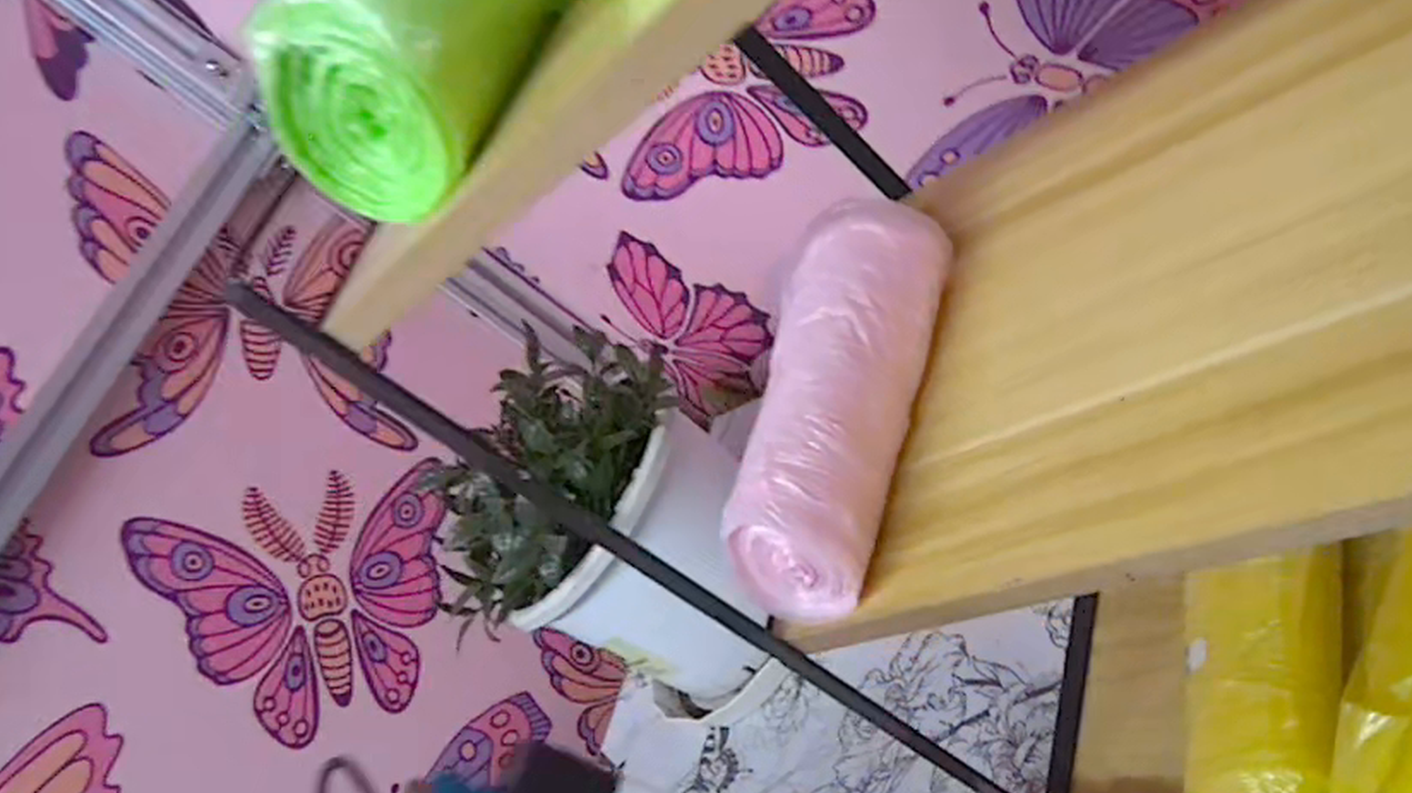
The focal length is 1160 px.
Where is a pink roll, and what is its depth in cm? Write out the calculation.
Position in the image: (867, 273)
Edge pixels: (780, 615), (885, 202)
Size in pixels = √((885 − 780)² + (615 − 202)²) = 426 px
Physical size ≈ 13.9 cm
Depth = focal length × physical size ÷ size in pixels = 1160 × 13.9 ÷ 426 = 37.8 cm
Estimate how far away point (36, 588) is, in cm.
67.7
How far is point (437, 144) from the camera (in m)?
0.248
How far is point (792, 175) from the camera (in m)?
0.766
